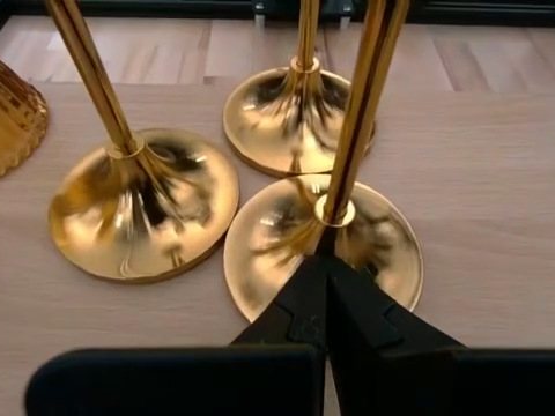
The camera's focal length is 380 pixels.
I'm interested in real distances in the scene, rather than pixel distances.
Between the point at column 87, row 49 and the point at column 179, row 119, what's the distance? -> about 8.0 centimetres
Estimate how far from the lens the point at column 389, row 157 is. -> about 16.0 centimetres
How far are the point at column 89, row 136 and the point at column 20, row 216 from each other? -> about 4.3 centimetres
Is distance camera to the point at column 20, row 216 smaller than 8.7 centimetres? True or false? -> false
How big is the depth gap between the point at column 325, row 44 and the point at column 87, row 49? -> about 36.6 centimetres
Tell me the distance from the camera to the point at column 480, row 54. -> about 45.7 centimetres
